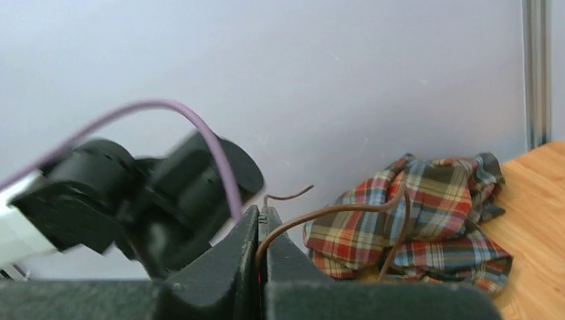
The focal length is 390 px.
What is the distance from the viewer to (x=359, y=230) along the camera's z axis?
599 mm

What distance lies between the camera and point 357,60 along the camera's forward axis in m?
0.67

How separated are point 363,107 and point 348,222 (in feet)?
0.71

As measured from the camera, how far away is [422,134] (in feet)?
2.49

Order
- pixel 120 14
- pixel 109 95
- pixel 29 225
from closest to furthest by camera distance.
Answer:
pixel 29 225 → pixel 120 14 → pixel 109 95

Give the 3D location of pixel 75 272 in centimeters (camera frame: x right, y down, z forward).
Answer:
(-38.9, 21.1, 72.5)

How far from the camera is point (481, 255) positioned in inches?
22.07

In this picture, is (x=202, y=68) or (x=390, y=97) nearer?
(x=202, y=68)

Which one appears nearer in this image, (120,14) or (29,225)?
(29,225)

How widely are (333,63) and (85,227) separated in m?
0.49

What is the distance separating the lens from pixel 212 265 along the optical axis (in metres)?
0.09

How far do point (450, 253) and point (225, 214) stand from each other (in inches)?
16.20

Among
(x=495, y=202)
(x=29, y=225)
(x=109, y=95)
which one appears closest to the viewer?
(x=29, y=225)

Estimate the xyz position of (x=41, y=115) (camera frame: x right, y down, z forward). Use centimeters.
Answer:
(-37.2, -6.8, 59.8)

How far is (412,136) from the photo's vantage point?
0.76 metres

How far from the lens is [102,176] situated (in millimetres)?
288

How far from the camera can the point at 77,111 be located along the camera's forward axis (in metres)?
0.61

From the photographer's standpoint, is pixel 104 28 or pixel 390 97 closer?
pixel 104 28

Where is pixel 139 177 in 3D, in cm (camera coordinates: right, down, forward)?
(-11.4, 1.4, 30.9)

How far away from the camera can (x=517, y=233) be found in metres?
0.63

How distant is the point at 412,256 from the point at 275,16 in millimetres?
422

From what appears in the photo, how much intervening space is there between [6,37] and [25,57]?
3.2 cm

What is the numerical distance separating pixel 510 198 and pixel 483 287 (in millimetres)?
226
